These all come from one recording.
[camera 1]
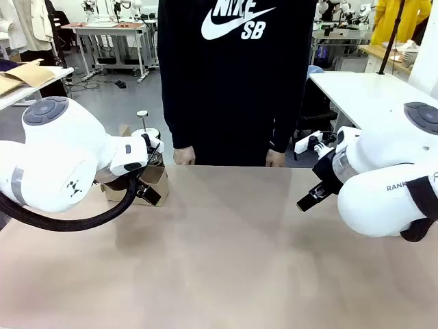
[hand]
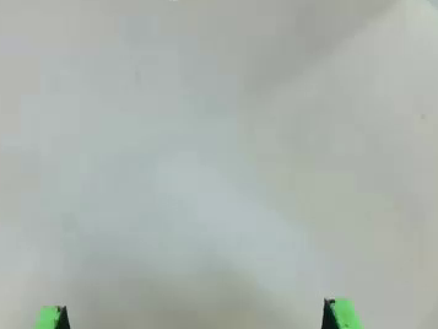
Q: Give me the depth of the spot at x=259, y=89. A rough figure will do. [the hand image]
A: Roughly 11 in
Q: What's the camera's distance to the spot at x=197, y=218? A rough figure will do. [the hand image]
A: Roughly 10 in
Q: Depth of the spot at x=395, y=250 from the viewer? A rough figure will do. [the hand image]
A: Roughly 11 in
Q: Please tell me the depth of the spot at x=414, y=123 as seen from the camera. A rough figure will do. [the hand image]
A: Roughly 12 in
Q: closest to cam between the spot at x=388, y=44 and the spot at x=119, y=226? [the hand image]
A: The spot at x=119, y=226
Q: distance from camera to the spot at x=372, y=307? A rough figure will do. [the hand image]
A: Roughly 11 in
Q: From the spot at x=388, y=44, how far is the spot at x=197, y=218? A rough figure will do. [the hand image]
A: Roughly 7 in
